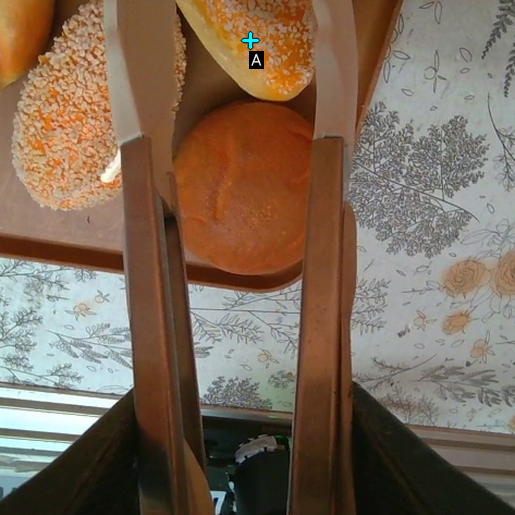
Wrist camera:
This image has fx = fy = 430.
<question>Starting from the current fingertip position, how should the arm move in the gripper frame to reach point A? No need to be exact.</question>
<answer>right 4 millimetres; up 75 millimetres; forward 121 millimetres</answer>
